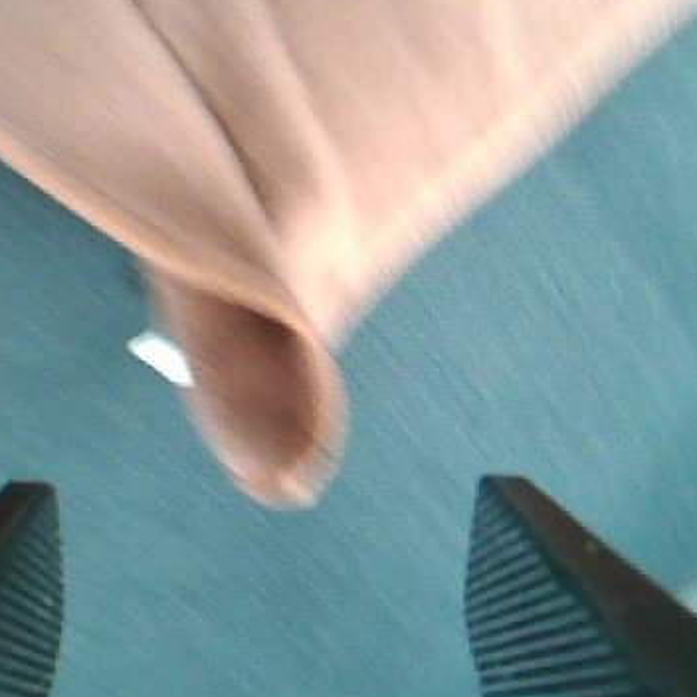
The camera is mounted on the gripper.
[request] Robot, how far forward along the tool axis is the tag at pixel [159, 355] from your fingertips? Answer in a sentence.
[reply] Only counting the approach direction, the tag at pixel [159, 355] is forward of the fingertip plane by 11.3 centimetres.
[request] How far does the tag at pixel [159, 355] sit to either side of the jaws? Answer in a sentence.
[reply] Relative to the jaws, the side-to-side position of the tag at pixel [159, 355] is 2.3 centimetres to the left.
